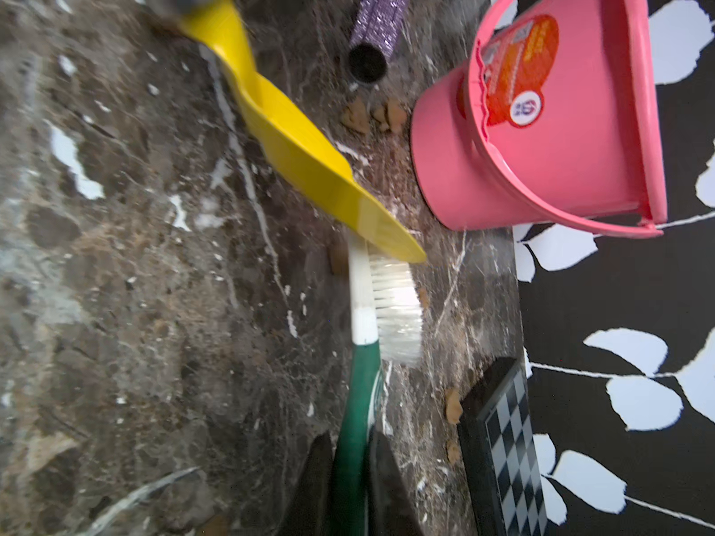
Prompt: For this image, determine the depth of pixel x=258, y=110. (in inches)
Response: 2.7 in.

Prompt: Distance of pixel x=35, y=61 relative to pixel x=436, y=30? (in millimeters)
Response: Straight line: 418 mm.

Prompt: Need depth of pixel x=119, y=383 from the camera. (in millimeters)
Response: Roughly 134 mm.

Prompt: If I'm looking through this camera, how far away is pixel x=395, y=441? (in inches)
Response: I'd say 10.5 in.

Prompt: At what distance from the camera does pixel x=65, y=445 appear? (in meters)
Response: Around 0.118 m.

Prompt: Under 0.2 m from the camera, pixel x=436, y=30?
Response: no

